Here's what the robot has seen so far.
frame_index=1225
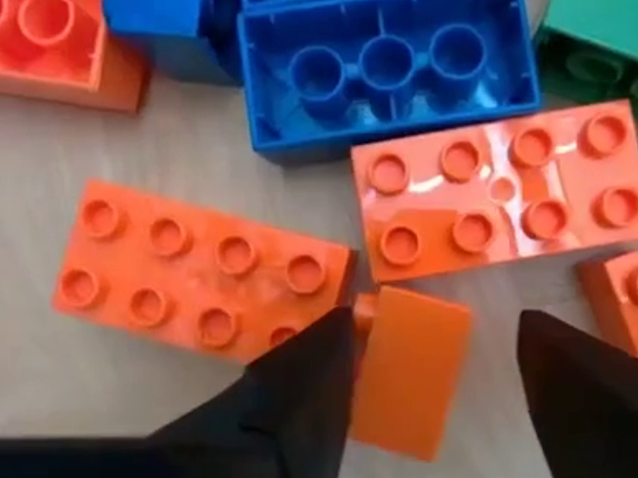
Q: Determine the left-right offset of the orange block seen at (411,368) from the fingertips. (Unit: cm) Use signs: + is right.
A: -0.7
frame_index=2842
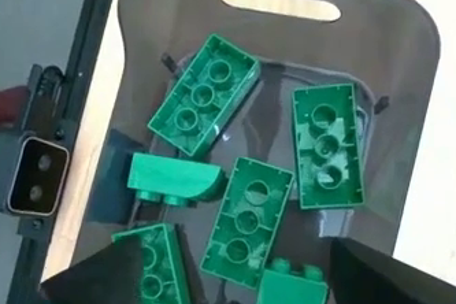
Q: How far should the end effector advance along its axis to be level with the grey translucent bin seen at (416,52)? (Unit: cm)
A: 9.6
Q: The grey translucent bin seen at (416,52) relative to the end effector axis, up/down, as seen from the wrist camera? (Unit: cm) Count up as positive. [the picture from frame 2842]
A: 3.9
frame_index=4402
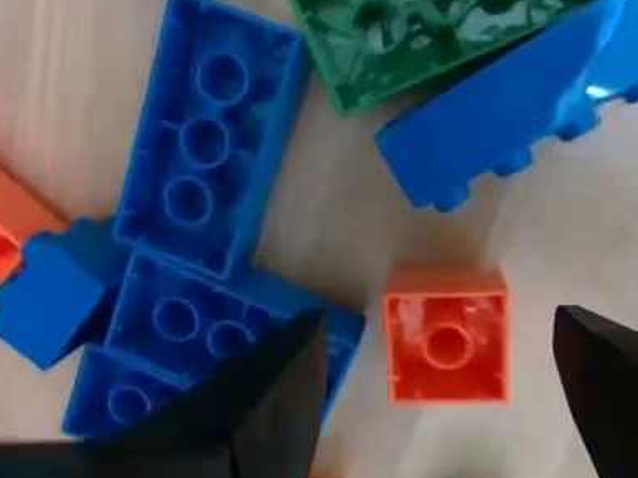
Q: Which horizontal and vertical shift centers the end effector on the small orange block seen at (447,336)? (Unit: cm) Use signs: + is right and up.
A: [0.4, -1.9]
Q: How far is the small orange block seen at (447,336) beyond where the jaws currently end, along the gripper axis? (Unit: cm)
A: 2.7
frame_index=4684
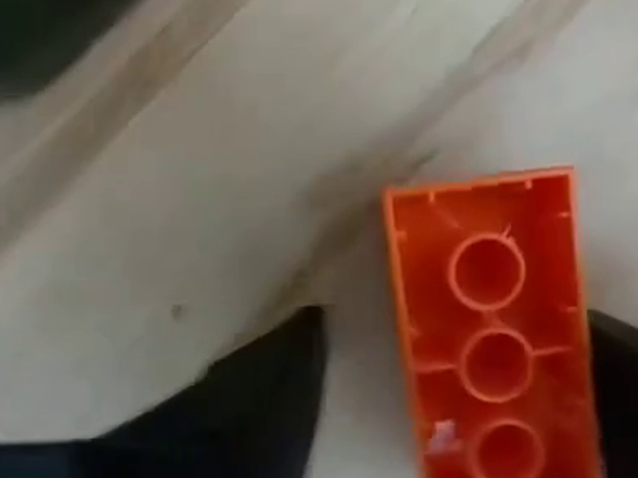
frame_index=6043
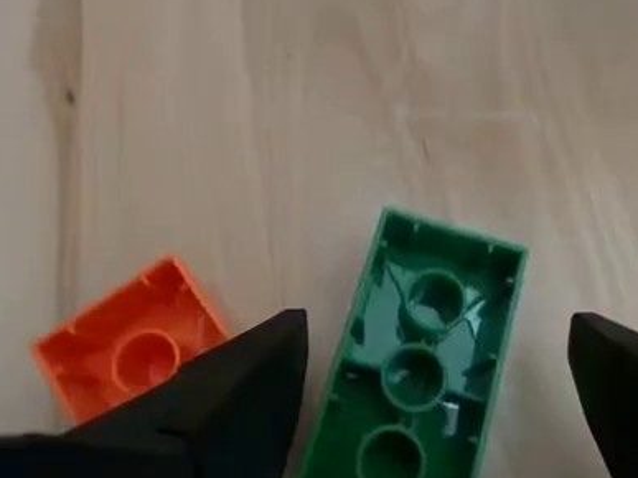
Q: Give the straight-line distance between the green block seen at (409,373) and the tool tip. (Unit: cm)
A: 1.2
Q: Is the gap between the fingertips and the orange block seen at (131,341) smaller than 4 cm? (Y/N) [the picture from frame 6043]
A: N
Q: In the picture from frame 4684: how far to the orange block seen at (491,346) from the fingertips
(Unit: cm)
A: 3.0
